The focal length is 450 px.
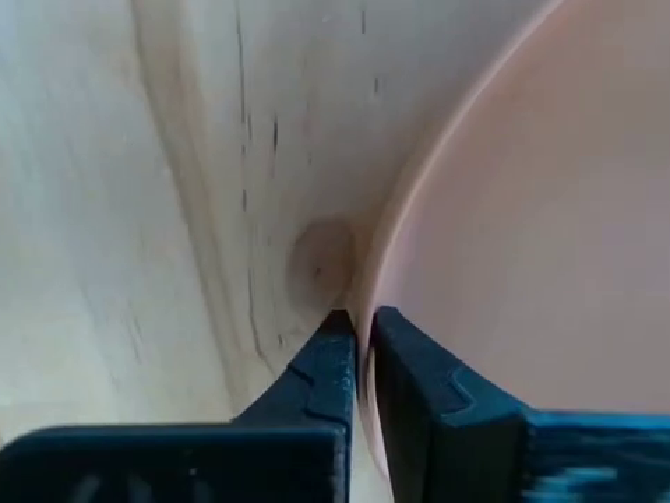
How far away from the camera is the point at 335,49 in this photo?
3.53 inches

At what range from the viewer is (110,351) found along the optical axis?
0.121 meters

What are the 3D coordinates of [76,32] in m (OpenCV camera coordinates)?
(-0.050, -0.042, 0.085)

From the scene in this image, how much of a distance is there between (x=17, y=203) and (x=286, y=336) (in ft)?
0.236

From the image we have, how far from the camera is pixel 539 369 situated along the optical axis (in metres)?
0.126

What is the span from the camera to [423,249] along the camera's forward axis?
0.108 meters

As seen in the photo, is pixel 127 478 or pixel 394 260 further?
pixel 394 260

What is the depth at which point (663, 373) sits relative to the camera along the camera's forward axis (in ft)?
0.431

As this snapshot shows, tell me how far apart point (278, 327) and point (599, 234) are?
83 mm

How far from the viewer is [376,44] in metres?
0.089

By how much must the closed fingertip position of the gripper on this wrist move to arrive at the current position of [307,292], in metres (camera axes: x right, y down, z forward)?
(-0.014, -0.008, 0.006)

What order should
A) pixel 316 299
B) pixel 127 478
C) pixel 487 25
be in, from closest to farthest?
pixel 127 478
pixel 487 25
pixel 316 299

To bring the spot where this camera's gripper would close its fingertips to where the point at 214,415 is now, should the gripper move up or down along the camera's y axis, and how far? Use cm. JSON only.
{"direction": "down", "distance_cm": 3.1}

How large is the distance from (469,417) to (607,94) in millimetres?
76

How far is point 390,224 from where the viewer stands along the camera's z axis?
0.105 metres

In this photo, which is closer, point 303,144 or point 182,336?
point 303,144

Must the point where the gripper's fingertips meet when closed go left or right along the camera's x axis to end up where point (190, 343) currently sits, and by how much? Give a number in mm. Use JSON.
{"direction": "left", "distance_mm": 46}

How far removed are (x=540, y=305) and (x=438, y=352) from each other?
50 millimetres

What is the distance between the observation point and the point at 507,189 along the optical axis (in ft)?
0.338

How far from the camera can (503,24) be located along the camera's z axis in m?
0.089

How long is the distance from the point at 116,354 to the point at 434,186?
0.312 ft

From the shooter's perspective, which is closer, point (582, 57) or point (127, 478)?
point (127, 478)

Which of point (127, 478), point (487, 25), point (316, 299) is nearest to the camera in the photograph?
point (127, 478)

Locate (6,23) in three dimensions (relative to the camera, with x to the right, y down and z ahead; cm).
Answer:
(-6.3, -4.4, 8.4)

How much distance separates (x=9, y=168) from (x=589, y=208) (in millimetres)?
132

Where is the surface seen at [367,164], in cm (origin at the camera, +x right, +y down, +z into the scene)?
(0.7, -1.9, 10.1)

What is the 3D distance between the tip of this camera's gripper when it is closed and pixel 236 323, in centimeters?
3.4
